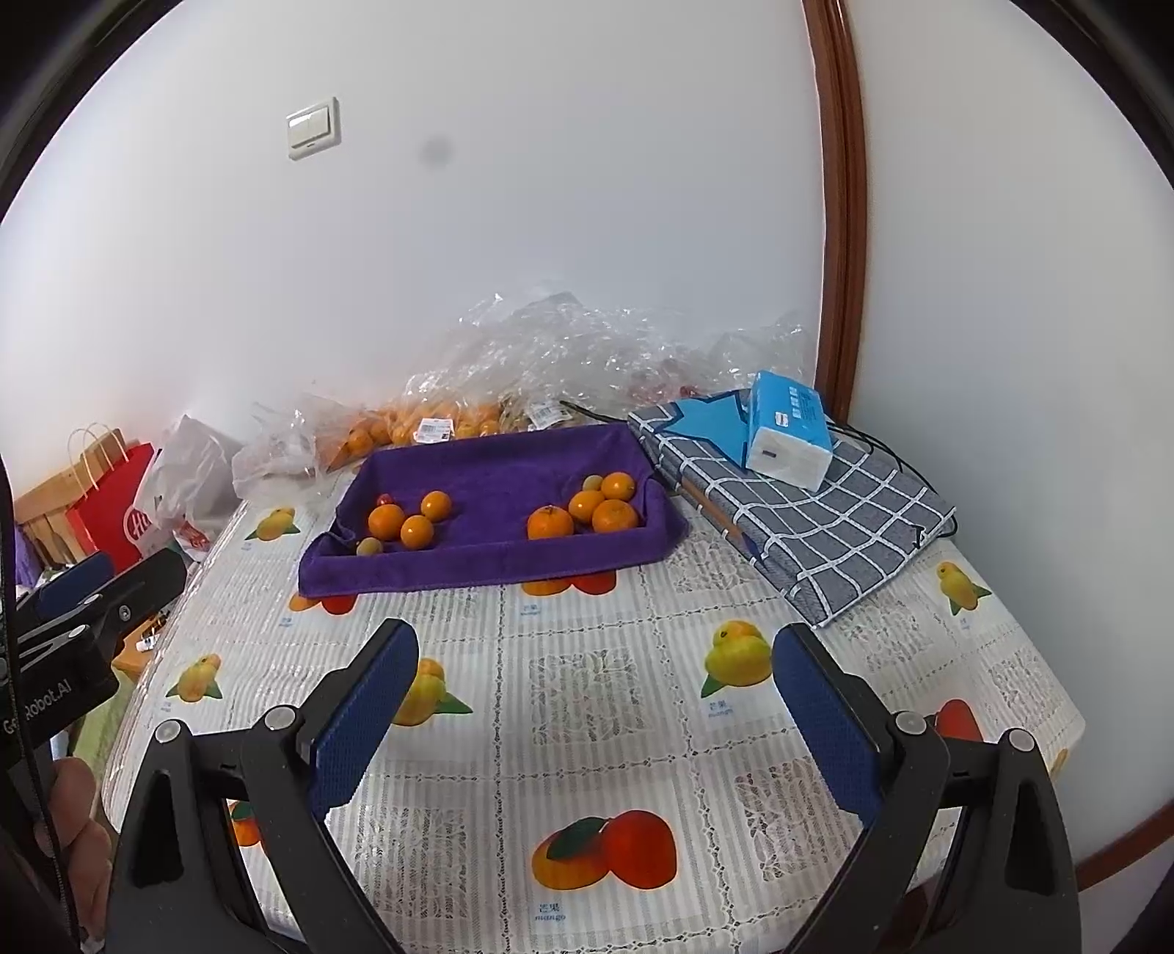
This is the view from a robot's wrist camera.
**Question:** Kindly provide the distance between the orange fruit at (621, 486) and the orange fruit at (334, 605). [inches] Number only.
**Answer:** 12.0

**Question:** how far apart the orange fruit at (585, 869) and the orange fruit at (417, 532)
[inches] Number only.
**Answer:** 13.0

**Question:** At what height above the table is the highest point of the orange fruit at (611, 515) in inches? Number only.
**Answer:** 1.4

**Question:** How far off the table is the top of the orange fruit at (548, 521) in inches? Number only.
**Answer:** 1.5

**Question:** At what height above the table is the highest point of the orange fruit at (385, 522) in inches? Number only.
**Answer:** 1.3

